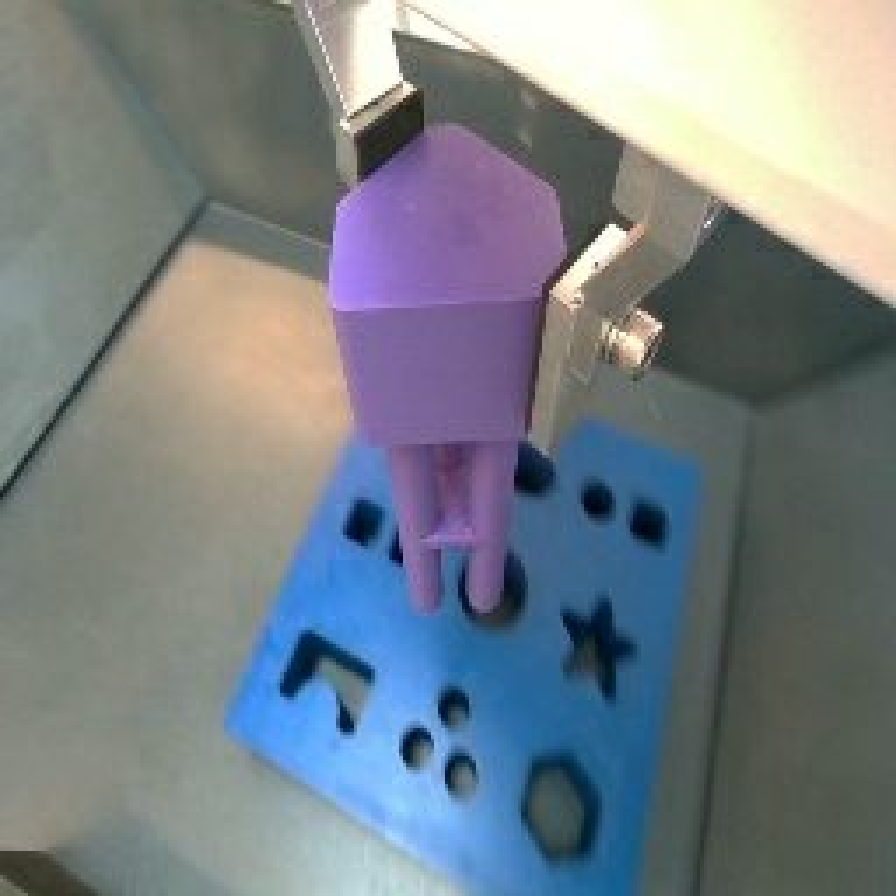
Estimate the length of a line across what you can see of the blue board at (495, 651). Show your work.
True size ~ 23.5 cm
Edge pixels: (270, 614), (667, 680)
Size in pixels = sqrt((667 - 270)**2 + (680 - 614)**2) = 402 px
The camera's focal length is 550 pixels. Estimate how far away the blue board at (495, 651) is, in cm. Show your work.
Depth = focal length * true size / size in pixels = 550 * 23.5 / 402 = 32.2 cm
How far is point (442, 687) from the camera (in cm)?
31.3
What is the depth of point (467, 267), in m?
0.114
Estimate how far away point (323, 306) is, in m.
0.493
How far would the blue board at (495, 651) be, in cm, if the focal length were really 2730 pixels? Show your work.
Depth = focal length * true size / size in pixels = 2730 * 23.5 / 402 = 159.6 cm
